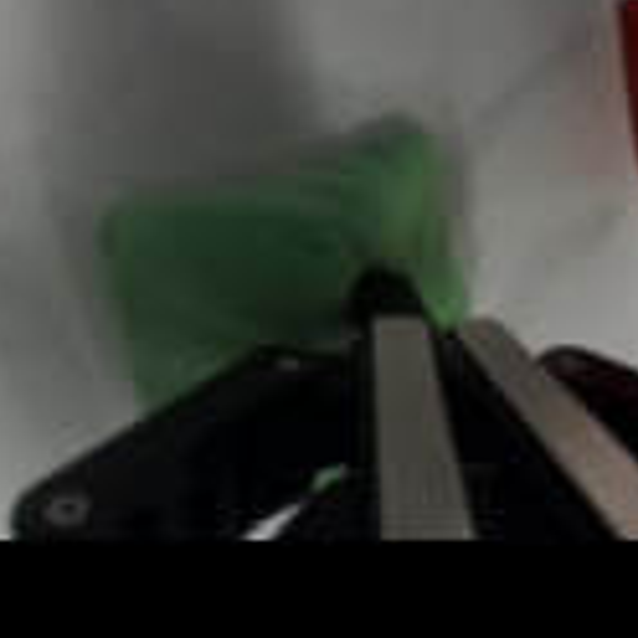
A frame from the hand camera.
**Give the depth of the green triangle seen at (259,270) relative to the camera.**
Approx. 137 mm

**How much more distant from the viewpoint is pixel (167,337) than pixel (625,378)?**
Approx. 46 mm

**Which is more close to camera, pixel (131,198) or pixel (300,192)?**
Pixel (300,192)

